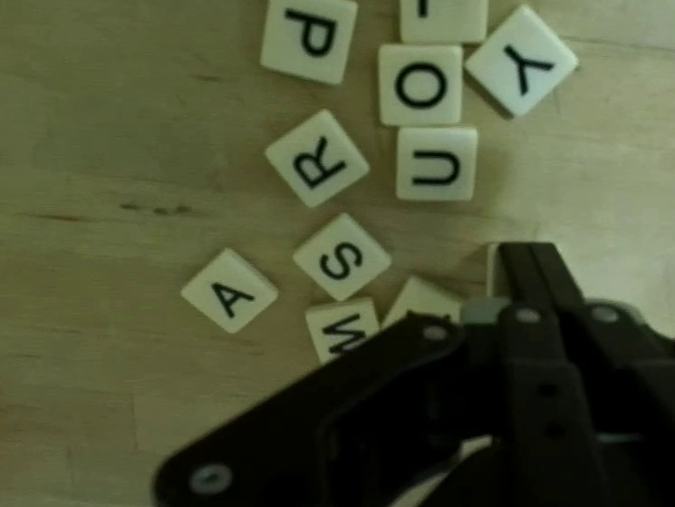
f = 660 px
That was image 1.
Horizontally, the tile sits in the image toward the right.
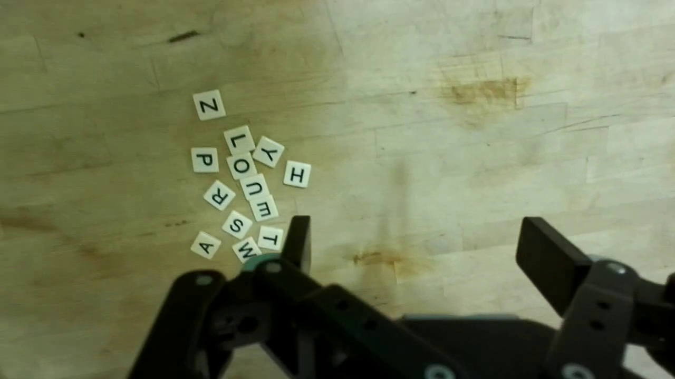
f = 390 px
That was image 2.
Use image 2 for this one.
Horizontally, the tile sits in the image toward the left.
